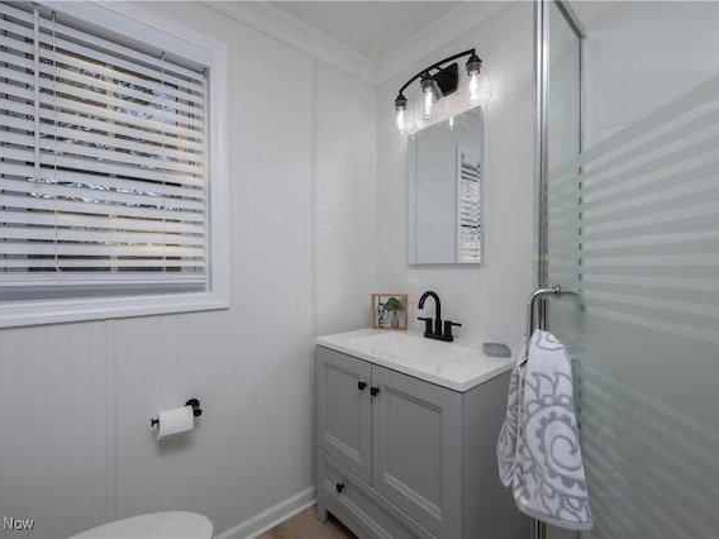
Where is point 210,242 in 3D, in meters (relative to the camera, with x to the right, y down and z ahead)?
(-0.63, -0.12, 1.38)

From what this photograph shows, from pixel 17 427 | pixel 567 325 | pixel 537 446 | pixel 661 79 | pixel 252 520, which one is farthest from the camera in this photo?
pixel 252 520

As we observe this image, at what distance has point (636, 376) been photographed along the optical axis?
59cm

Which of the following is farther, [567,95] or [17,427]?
[17,427]

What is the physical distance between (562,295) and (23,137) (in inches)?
65.6

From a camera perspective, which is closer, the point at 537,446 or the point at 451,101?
the point at 537,446

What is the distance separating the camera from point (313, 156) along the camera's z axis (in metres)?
1.68

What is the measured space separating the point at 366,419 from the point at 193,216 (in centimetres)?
109

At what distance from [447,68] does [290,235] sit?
43.8 inches

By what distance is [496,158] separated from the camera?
1392 mm

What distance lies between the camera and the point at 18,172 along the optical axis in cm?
102

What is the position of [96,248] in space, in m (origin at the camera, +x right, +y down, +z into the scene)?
(-0.92, -0.07, 1.14)

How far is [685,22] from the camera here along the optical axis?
53 centimetres

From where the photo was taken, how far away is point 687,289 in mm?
484

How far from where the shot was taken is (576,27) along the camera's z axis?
82 cm

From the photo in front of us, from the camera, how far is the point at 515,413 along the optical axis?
78 cm

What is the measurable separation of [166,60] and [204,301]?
0.98 m

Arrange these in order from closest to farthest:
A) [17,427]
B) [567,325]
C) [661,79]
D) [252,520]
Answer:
[661,79] < [567,325] < [17,427] < [252,520]

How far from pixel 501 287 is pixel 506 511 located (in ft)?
2.68

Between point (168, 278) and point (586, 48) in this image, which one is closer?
point (586, 48)

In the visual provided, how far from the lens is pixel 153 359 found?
1240mm

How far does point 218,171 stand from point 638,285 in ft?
4.74

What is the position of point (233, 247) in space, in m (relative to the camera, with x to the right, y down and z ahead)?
(-0.55, -0.10, 1.43)
